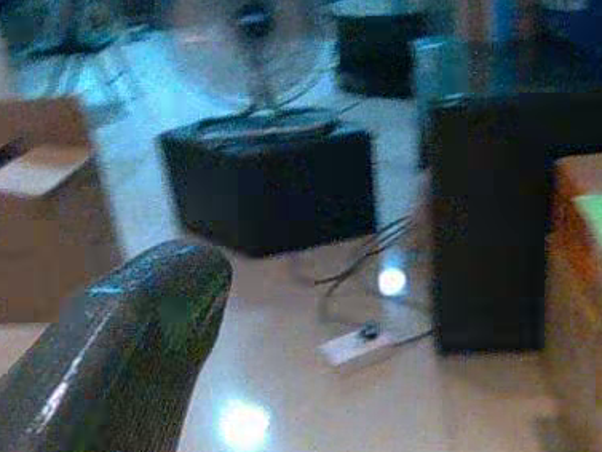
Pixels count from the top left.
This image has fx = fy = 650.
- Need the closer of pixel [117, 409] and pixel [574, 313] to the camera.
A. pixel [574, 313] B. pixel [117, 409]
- B. pixel [117, 409]
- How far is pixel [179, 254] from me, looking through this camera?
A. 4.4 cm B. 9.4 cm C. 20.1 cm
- B. 9.4 cm
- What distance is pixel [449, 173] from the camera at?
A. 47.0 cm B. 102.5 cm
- B. 102.5 cm
